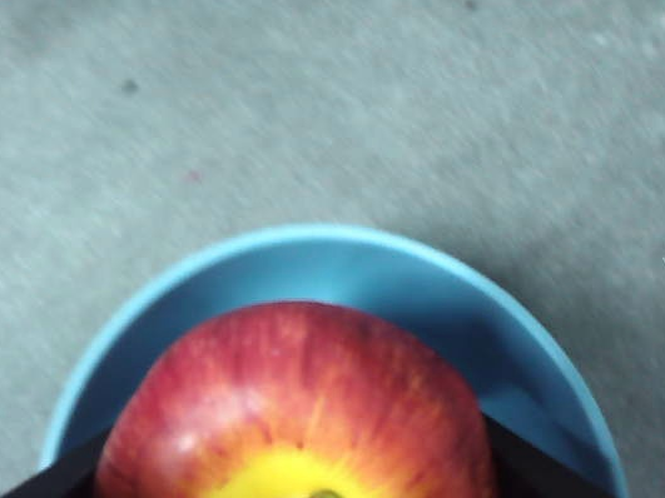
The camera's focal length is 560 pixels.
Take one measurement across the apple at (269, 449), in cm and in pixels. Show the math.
Physical size ≈ 6.5 cm
Edge pixels: (104, 449), (489, 449)
Size in pixels = 489 - 104 = 385 px
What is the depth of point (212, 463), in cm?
8.6
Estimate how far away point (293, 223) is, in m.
0.18
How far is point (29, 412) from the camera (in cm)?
18.6
